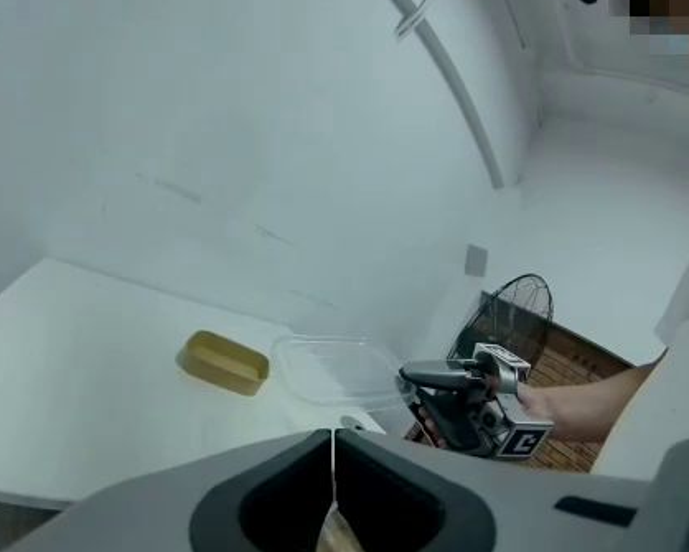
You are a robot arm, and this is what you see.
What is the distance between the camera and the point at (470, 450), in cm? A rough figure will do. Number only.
22
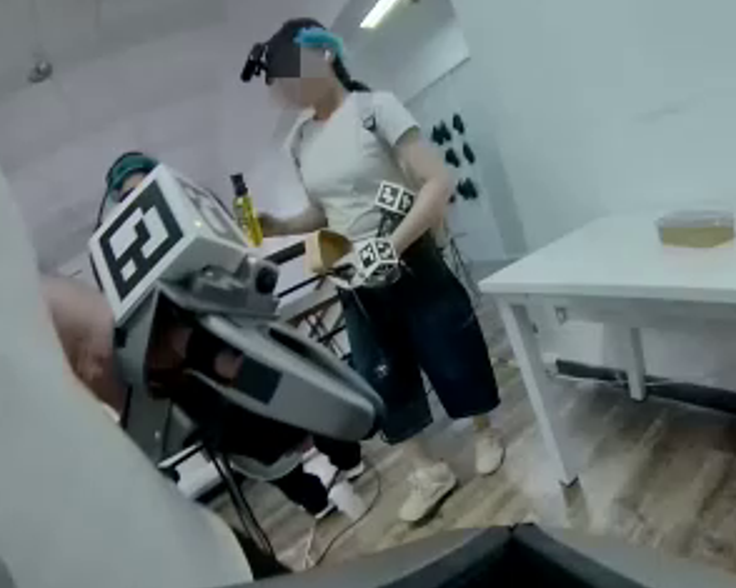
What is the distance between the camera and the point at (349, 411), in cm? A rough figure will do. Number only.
19
